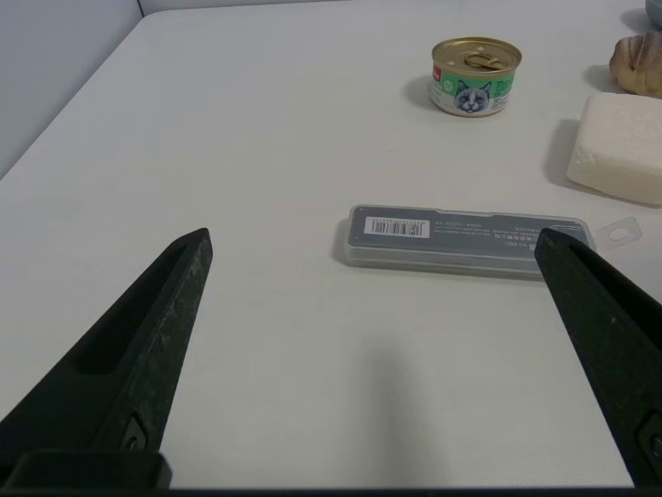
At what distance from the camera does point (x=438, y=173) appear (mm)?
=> Maybe 288 mm.
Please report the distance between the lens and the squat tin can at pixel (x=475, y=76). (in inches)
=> Around 12.3 in.
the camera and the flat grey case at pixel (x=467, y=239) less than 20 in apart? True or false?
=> True
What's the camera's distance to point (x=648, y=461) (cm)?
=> The camera is 7.5 cm from point (x=648, y=461).
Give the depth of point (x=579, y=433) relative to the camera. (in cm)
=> Roughly 16.7 cm.
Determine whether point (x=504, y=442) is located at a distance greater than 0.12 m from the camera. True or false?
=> True
